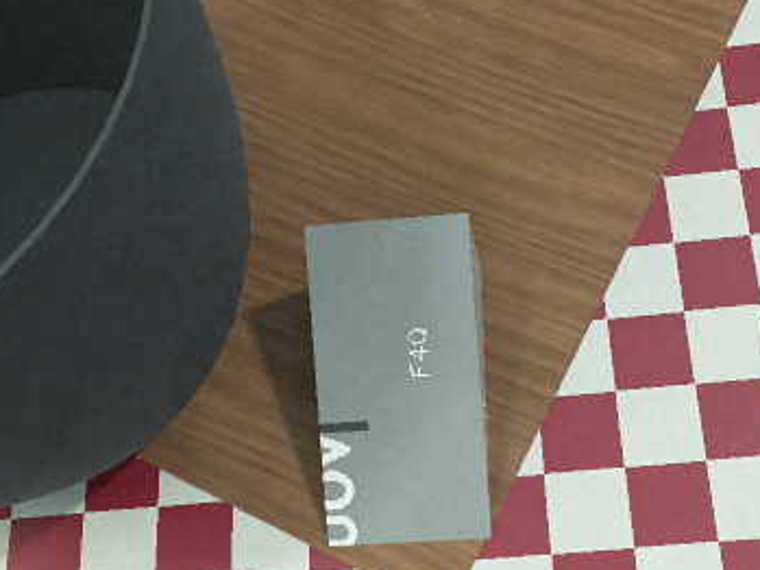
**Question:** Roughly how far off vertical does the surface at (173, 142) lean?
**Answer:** 1°

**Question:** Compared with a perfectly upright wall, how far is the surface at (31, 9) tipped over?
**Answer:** 15°

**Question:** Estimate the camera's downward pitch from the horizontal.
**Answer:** 64°

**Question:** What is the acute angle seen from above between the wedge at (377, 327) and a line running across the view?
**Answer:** 90°

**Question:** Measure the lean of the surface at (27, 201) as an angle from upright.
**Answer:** 90°

